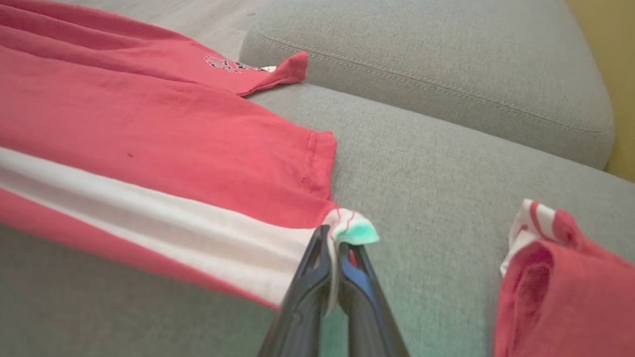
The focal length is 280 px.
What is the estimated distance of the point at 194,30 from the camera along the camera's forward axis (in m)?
1.111

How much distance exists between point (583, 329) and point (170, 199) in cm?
19.1

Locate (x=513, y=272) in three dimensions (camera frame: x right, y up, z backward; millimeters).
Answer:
(94, -44, -123)

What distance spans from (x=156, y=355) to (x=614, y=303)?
0.190 m

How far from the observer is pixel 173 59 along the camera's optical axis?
273mm

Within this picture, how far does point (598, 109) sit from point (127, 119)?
0.519 m

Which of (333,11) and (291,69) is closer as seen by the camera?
(291,69)

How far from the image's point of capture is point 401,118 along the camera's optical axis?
253mm

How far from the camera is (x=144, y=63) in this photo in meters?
0.247

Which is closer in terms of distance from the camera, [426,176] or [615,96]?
[426,176]

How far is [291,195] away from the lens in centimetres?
14.8

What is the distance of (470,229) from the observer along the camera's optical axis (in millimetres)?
166

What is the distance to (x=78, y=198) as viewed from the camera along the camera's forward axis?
13.9 centimetres

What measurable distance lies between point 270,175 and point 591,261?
15.5 centimetres

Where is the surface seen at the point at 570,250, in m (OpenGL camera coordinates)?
(0.105, -0.030, -0.106)

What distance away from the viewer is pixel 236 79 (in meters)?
0.266

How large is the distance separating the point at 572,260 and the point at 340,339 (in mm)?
100

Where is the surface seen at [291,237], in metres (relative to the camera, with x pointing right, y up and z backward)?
(-0.012, -0.028, -0.130)

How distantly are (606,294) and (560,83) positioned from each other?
0.374 metres

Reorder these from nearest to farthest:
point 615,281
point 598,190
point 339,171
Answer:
point 615,281
point 339,171
point 598,190

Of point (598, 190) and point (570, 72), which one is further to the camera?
point (570, 72)

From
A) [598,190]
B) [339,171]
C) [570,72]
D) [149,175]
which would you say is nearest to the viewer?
[149,175]

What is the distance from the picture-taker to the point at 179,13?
1.206 meters
